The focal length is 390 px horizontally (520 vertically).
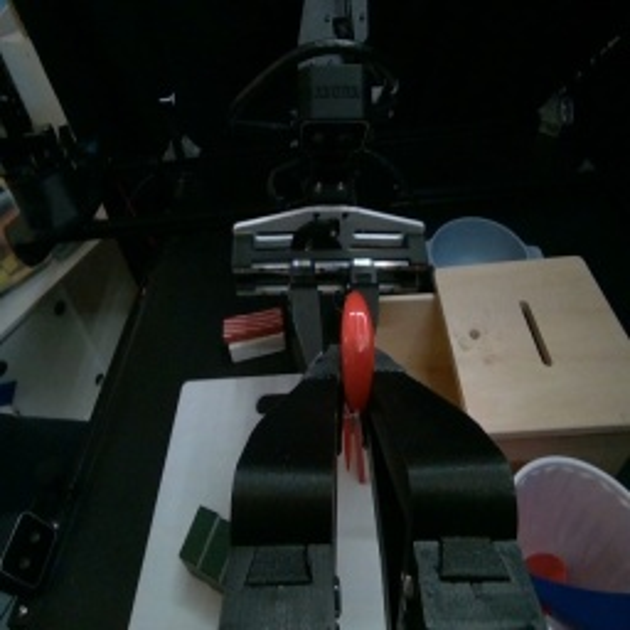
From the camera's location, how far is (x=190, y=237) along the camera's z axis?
64.9 cm

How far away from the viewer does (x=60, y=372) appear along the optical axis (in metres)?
1.031

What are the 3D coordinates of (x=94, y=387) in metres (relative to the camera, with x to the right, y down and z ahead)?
(-0.665, 0.160, 1.140)

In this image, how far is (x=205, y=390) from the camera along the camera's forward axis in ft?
1.551

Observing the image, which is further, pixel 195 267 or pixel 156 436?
pixel 195 267

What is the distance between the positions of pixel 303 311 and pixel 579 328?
26.5cm

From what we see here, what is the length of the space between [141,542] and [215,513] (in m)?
0.088

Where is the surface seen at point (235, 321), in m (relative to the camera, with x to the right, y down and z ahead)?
(-0.106, 0.005, 0.496)

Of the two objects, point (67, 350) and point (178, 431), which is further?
point (67, 350)

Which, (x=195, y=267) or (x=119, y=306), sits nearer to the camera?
(x=195, y=267)

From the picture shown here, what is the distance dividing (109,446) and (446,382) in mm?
393

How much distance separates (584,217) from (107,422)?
0.726 meters

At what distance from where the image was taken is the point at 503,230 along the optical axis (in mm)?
537

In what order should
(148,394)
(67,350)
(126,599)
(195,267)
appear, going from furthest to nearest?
(67,350), (195,267), (148,394), (126,599)

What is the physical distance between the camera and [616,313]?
1.632 feet

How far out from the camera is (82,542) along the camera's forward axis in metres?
0.380

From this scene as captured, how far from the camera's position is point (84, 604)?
34.9 centimetres

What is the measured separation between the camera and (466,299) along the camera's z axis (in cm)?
38.3

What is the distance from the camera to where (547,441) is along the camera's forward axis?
0.315 metres

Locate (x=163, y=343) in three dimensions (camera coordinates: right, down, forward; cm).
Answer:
(-20.9, 2.8, 52.1)

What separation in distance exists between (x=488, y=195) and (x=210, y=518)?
564 millimetres

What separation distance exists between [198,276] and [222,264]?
0.131 feet

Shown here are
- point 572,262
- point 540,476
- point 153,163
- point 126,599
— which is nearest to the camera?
point 540,476
